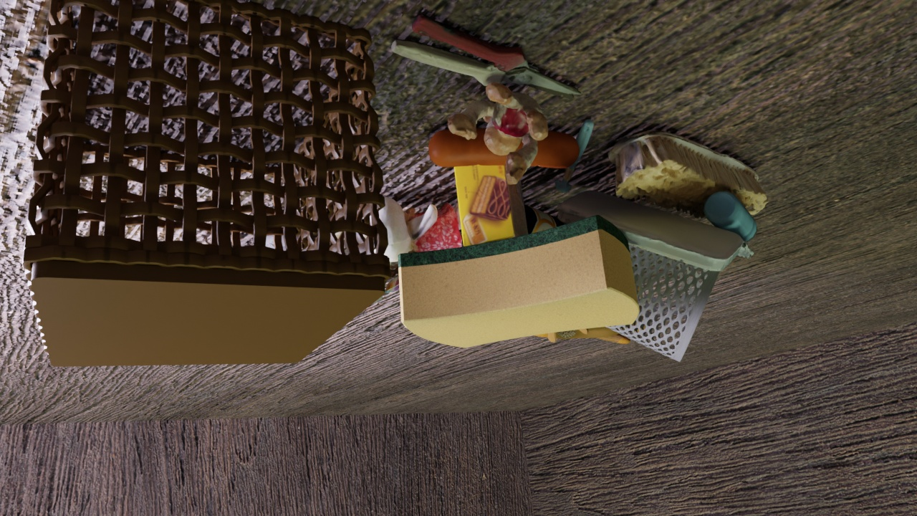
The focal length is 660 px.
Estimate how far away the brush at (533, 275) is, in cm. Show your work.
Opposite edges: (400, 300), (632, 267)
Actual size parallel to the image plane ≈ 26.7 cm
Size in pixels = sqrt((632 - 400)^2 + (300 - 267)^2) = 234 px
Depth = focal length * actual size / size in pixels = 660 * 26.7 / 234 = 75.3 cm
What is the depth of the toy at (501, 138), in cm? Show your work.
Opposite edges: (449, 116), (519, 180)
Actual size parallel to the image plane ≈ 8.9 cm
Size in pixels = sqrt((519 - 449)^2 + (180 - 116)^2) = 95 px
Depth = focal length * actual size / size in pixels = 660 * 8.9 / 95 = 61.8 cm
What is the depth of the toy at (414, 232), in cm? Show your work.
Opposite edges: (378, 218), (457, 218)
Actual size parallel to the image plane ≈ 9.8 cm
Size in pixels = 457 - 378 = 79 px
Depth = focal length * actual size / size in pixels = 660 * 9.8 / 79 = 81.9 cm
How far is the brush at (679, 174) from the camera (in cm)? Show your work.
Opposite edges: (609, 155), (766, 198)
Actual size parallel to the image plane ≈ 19.7 cm
Size in pixels = sqrt((766 - 609)^2 + (198 - 155)^2) = 163 px
Depth = focal length * actual size / size in pixels = 660 * 19.7 / 163 = 79.8 cm
